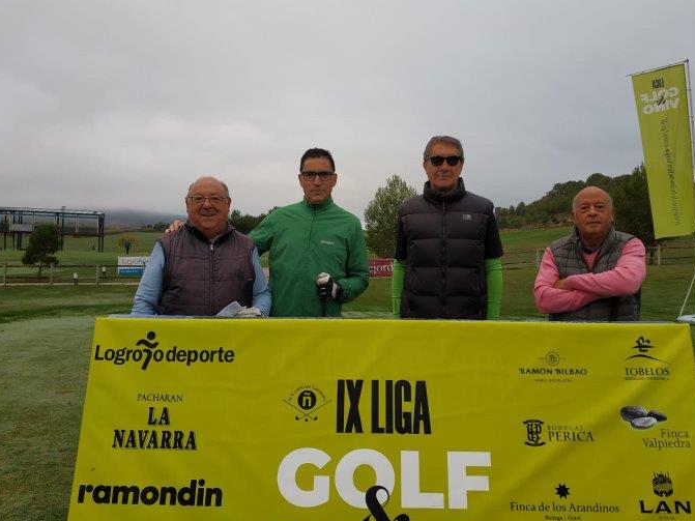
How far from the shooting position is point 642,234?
33941 millimetres

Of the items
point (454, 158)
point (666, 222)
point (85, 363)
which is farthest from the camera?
point (666, 222)

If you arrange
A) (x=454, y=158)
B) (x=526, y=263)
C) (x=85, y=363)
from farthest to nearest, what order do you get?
(x=526, y=263)
(x=85, y=363)
(x=454, y=158)

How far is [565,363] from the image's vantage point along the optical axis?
7.66 ft

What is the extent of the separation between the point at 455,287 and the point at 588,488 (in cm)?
142

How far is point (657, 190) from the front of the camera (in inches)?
447

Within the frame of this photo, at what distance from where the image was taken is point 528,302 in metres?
18.2

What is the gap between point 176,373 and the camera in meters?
2.44

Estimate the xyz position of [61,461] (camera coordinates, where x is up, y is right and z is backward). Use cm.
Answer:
(-147, -209, -379)

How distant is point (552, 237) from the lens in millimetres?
67107

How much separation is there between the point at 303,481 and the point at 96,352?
3.81 ft

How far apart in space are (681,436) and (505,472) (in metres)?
0.80

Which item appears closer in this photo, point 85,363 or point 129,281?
point 85,363

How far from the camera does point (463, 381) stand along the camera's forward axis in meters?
2.35

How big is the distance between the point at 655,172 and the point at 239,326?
1192cm

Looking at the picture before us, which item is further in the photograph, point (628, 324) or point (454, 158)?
point (454, 158)

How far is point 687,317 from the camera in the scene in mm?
11406

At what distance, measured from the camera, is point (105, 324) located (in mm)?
2505

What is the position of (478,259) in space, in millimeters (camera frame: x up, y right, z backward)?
(8, 878, -3363)

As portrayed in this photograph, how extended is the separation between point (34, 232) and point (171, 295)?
34.6m

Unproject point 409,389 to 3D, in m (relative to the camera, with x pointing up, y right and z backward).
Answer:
(-0.60, 0.29, -2.35)

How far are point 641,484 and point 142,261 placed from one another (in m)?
29.1

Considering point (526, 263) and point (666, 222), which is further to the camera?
point (526, 263)
